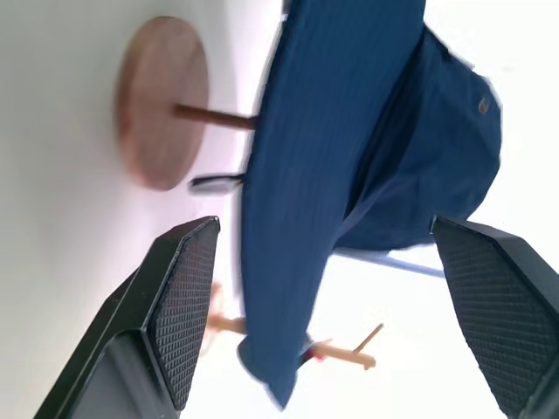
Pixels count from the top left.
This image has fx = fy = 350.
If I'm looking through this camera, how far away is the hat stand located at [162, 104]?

25.8 cm

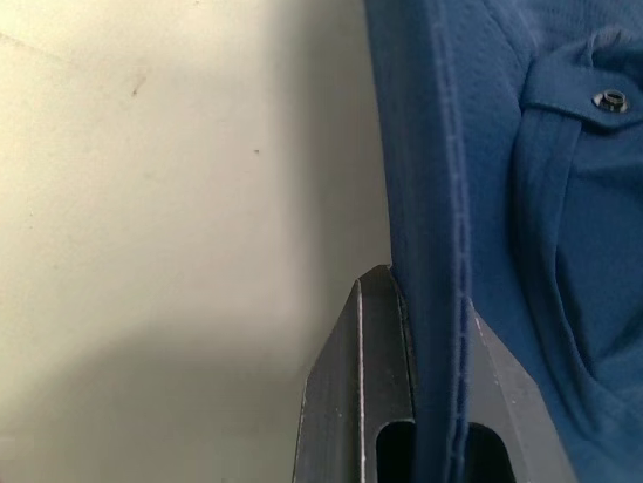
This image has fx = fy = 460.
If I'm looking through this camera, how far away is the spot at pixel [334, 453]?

5.7 cm

